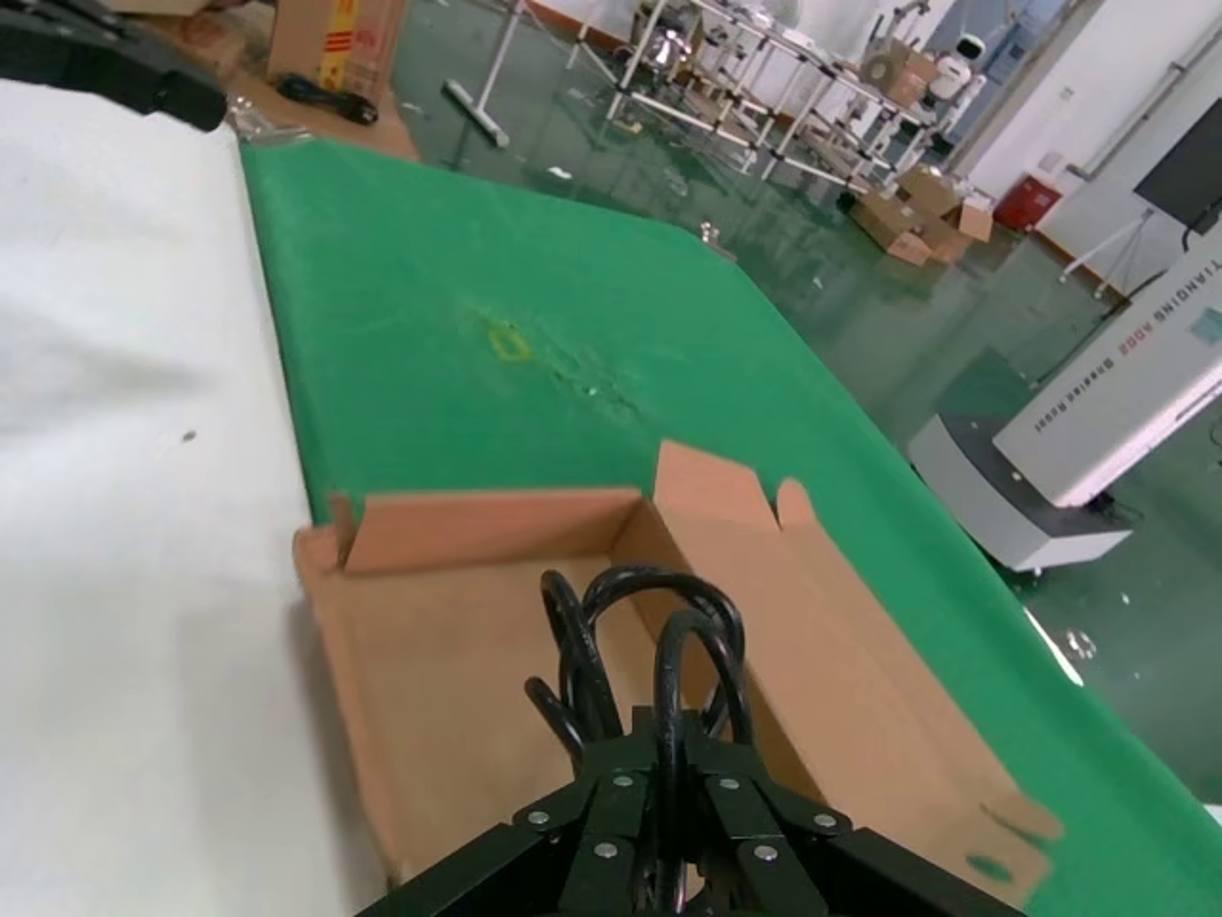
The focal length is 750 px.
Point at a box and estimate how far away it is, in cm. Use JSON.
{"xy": [337, 42], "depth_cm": 149.1}
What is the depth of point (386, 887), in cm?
29.7
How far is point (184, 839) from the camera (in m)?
0.28
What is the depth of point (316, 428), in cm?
44.4
